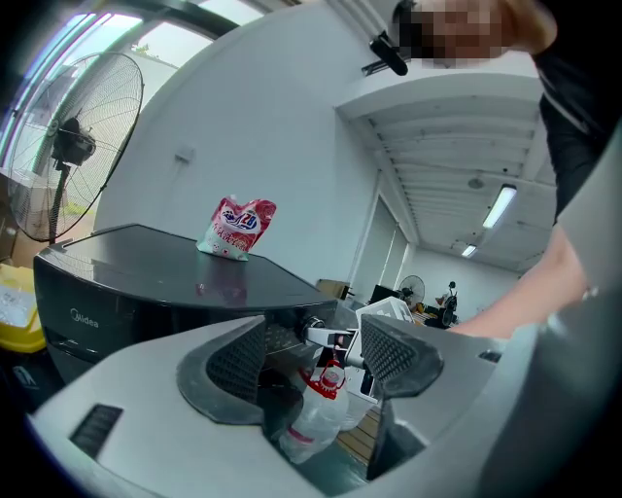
the spot at <259, 202> camera range (m):
0.50
the spot at <400, 124>/the spot at <183, 298> closer to camera:
spot at <183, 298>
camera range to the spot at <278, 222> (m):
1.06
the spot at <417, 142> distance to camera (m):
1.40
estimated depth of the spot at <422, 258> (m):
4.63
the spot at <236, 241> distance from lens (m):
0.43
3D dist the spot at <400, 124> to the spot at <183, 298> (m):
2.23
